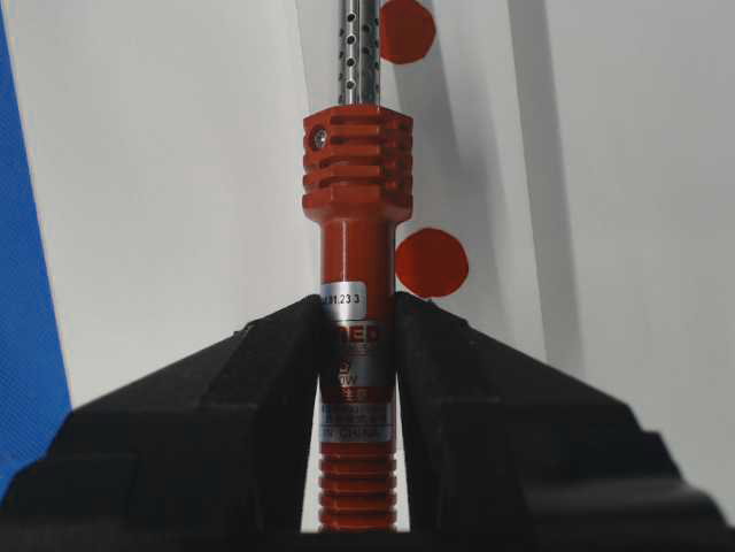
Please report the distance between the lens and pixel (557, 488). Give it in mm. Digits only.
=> 72
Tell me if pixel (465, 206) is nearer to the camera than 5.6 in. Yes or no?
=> No.
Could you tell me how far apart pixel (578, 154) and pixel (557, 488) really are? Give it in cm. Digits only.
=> 16
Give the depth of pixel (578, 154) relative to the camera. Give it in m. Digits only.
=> 0.21
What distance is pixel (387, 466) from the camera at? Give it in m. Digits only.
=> 0.15
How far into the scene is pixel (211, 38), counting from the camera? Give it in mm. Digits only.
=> 215
